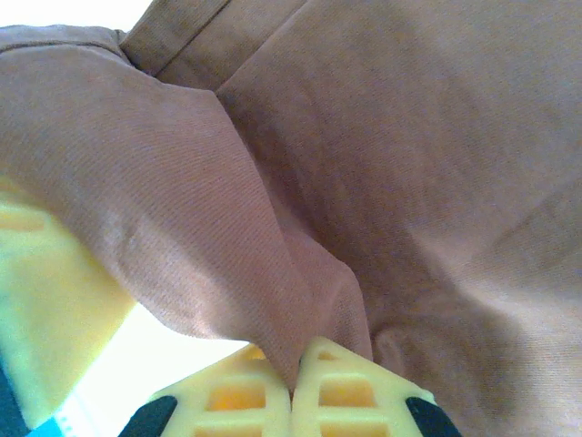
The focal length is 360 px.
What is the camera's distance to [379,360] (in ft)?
0.426

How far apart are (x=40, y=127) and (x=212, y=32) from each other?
3.02 inches

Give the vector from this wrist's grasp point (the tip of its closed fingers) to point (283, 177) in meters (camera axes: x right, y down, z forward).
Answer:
(-0.004, -0.052, 0.038)

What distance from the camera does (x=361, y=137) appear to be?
11.4cm

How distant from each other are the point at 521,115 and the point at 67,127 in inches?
4.31

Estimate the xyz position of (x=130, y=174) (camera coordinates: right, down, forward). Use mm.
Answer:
(-32, -10, 72)

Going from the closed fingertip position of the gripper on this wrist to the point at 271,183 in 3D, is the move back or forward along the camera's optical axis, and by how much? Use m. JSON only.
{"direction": "forward", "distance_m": 0.039}

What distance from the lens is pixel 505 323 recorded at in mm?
111

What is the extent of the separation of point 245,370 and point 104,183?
47 mm

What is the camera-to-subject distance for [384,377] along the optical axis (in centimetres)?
7.0

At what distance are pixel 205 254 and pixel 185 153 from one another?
24mm

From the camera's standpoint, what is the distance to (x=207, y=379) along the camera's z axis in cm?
7.0

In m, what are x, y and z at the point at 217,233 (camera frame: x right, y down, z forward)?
(-0.015, 0.002, 0.075)

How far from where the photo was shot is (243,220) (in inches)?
3.17

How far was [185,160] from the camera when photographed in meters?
0.079

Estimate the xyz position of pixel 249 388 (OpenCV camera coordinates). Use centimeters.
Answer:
(-0.8, 3.3, 7.1)

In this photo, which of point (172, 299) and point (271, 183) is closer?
point (172, 299)

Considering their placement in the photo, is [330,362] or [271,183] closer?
[330,362]

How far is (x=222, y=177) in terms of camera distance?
0.083 m

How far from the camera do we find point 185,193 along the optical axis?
7.5 centimetres

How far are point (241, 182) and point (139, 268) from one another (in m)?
0.030

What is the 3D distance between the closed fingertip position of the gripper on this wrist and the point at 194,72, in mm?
109

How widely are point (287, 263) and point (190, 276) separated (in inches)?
0.92

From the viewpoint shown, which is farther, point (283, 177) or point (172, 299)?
point (283, 177)
